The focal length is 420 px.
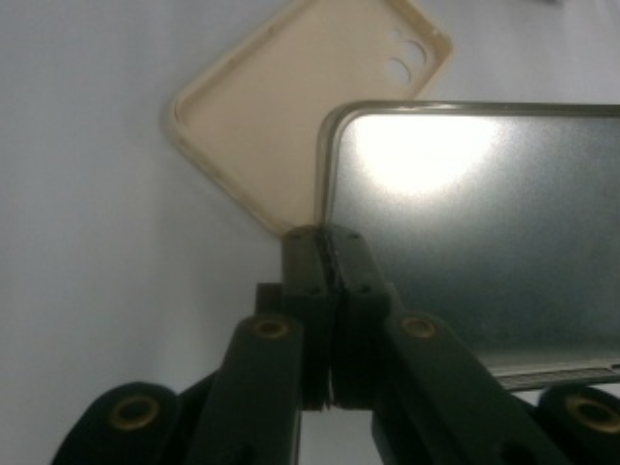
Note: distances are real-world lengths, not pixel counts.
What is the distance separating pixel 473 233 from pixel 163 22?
166 mm

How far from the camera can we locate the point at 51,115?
0.506 feet

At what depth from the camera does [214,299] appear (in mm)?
161

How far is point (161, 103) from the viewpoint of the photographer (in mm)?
175

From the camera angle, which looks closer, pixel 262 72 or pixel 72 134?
pixel 72 134

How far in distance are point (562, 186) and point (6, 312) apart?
16.3cm

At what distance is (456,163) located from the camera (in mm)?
92

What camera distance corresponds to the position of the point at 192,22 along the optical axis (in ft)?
0.631

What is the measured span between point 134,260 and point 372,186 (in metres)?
0.099

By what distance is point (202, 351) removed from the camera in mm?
154

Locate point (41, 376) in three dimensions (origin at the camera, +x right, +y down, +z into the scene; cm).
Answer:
(-8.7, 4.7, 13.1)

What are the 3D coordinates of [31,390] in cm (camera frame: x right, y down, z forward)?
(-8.9, 5.1, 12.9)

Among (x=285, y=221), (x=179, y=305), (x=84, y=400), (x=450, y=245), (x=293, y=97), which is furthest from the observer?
(x=293, y=97)

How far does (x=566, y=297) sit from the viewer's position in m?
0.105

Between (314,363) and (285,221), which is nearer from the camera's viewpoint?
(314,363)

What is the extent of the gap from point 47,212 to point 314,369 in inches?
4.82

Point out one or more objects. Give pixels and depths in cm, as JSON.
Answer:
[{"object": "dark case", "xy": [502, 221], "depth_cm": 9.7}, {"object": "beige case", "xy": [299, 107], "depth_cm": 20.3}]

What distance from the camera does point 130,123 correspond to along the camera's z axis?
167 mm
